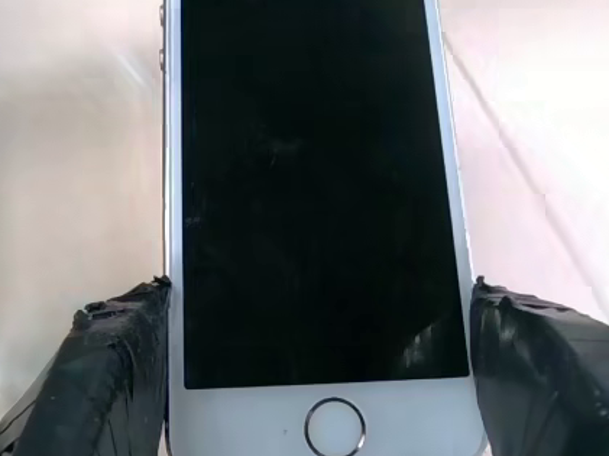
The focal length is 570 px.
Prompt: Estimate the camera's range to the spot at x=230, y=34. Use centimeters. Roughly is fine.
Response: 11 centimeters

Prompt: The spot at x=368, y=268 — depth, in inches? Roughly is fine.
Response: 4 inches

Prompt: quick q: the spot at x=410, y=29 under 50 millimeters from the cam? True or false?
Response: False

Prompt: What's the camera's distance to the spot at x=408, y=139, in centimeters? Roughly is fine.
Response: 11 centimeters

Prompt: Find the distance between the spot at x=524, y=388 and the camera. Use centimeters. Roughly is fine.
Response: 8 centimeters

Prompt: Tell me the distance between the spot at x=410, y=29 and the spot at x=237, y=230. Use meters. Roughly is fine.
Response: 0.06 meters

